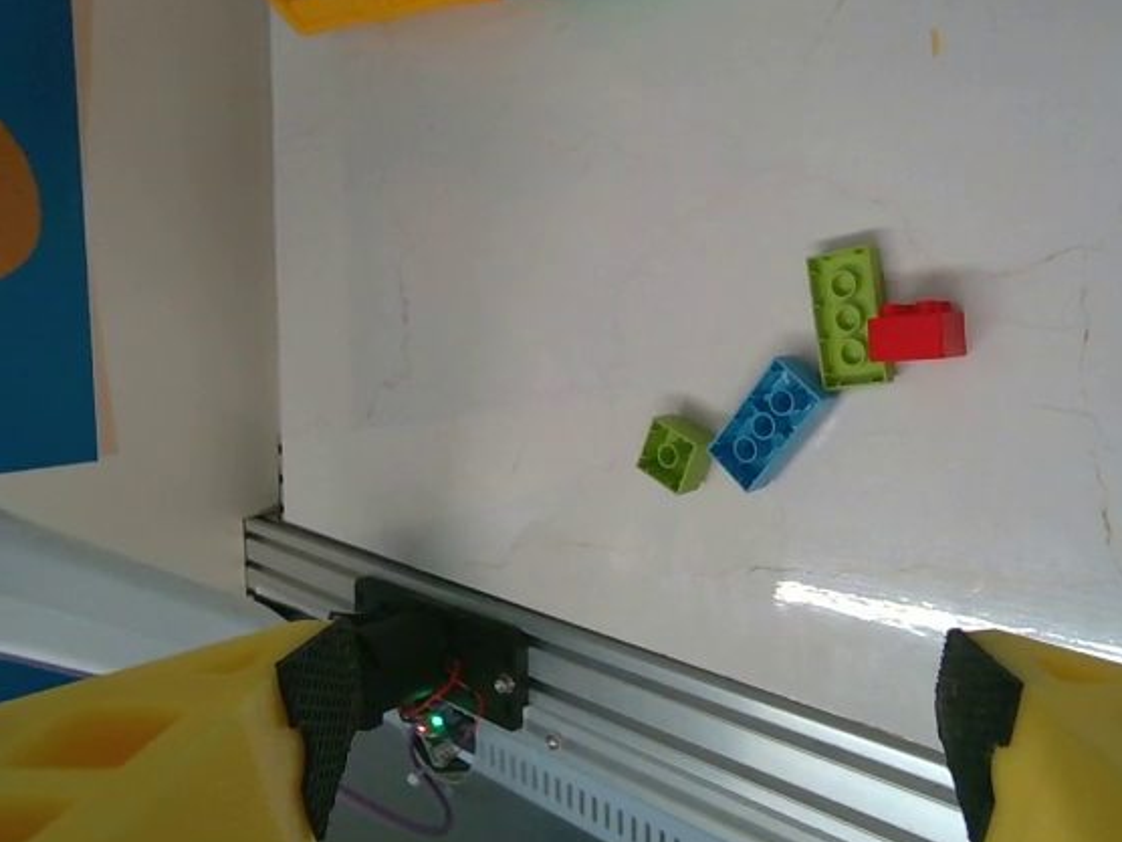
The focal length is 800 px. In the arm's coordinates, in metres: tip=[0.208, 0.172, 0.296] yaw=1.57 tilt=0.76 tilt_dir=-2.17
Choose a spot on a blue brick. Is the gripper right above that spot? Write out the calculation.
Blue brick: at (788, 402)
Spot straight below the gripper: (1088, 428)
Error right in the image ≈ -0.130 m
Error up in the image ≈ 0.003 m
Image right, in the arm's axes = (cos(yaw), sin(yaw)) = (cos(1.57), sin(1.57)) = (0.001, 1.000)
Image up, in the arm's axes = (-sin(yaw), cos(yaw)) = (-1.000, 0.001)
Move = error right × image right + error up × image up = -0.130 × (0.001, 1.000) + 0.003 × (-1.000, 0.001) = (-0.003, -0.130) m
Target = tip + move = (0.208, 0.172) + (-0.003, -0.130) = (0.205, 0.042) m
Distance to move = √((-0.003)² + (-0.130)²) = 0.130 m
Lined up (within 0.02 m)? 0.130 ≥ 0.02, so no
